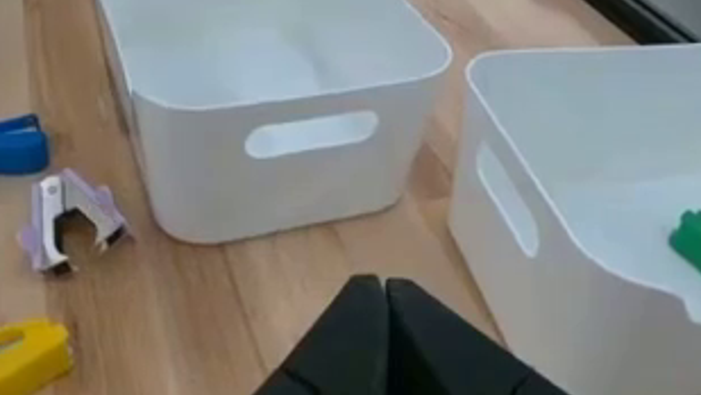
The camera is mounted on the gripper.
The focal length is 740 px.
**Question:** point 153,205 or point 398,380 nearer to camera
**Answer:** point 398,380

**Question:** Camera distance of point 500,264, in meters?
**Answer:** 0.304 meters

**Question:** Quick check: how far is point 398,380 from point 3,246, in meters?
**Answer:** 0.281 meters

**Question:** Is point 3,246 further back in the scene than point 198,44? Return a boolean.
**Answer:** false

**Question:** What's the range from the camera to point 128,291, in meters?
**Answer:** 0.308 meters

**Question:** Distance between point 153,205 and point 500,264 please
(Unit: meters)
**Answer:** 0.153 meters

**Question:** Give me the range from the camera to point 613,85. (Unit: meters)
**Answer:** 0.353 meters

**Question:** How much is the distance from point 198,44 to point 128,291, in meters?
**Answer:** 0.200 meters

